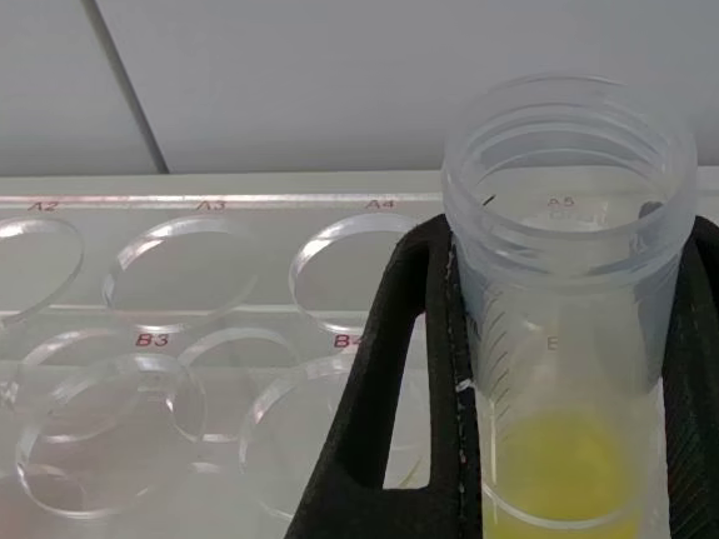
| farther target (pixel (345, 126), the yellow-pigment test tube near (567, 339)) | pixel (345, 126) |
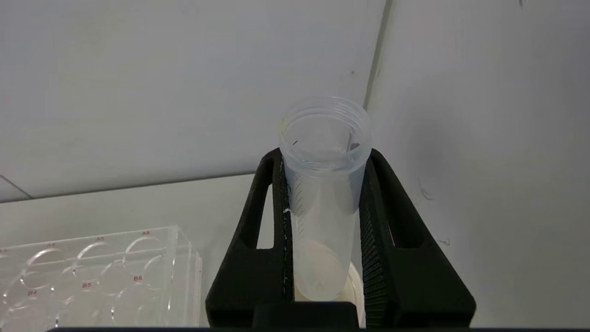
| farther target (pixel (423, 305), pixel (386, 78)) | pixel (386, 78) |
